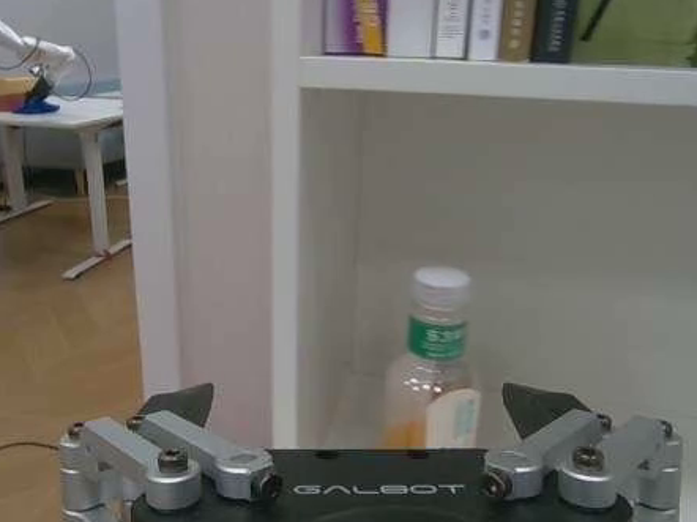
Pixel [93, 358] vs pixel [442, 205]: is the first one nearer the camera? Answer yes or no.
no
Distance of pixel [614, 379] from the lens? Report lengths in inches. Round it. Reply in plain English.
Looks like 26 in.
Say the depth of pixel [248, 119]. Report lengths in inches. Round it. Reply in plain English.
About 25 in from the camera.
How far from the camera would you say pixel [341, 406] is? Report lengths in inches. Round it. Reply in plain English.
25 in.
Give the depth of pixel [600, 98] relative to the camera. Report lengths in inches. Round it. Reply in plain English.
Around 14 in.
